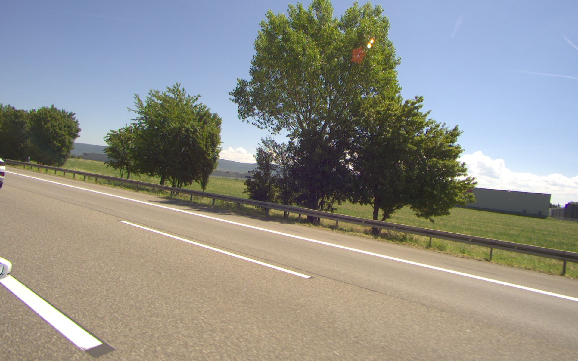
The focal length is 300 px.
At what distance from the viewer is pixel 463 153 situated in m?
17.4

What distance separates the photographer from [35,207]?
9.07 m

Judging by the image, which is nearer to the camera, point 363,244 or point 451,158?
point 363,244

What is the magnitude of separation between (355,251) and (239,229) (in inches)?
150

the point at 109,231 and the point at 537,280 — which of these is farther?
the point at 537,280

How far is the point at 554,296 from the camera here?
6.71 meters

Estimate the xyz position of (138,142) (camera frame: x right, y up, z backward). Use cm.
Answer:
(-1538, 454, -3010)

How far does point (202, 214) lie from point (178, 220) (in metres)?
2.58

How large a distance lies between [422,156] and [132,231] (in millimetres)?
14798

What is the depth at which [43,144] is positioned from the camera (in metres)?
42.9

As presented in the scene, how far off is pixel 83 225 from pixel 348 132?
46.5 ft

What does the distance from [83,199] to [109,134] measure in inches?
979

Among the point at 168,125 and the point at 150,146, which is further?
the point at 168,125

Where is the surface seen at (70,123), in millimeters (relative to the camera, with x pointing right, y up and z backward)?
(-32517, 9347, -44007)

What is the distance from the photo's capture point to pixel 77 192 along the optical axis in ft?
50.6

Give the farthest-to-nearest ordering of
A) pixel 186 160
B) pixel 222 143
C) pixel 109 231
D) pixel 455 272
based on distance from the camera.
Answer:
pixel 222 143
pixel 186 160
pixel 455 272
pixel 109 231

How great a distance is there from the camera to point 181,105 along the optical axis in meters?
28.6

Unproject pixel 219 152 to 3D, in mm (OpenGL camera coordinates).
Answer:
(-6378, 3126, -26959)

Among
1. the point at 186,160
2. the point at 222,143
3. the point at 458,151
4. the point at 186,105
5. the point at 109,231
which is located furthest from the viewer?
the point at 222,143

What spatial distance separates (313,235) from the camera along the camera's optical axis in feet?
35.6

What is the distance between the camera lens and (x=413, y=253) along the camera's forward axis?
9910mm

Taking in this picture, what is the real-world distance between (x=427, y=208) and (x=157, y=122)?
24.3 metres

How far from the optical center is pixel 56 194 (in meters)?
13.3
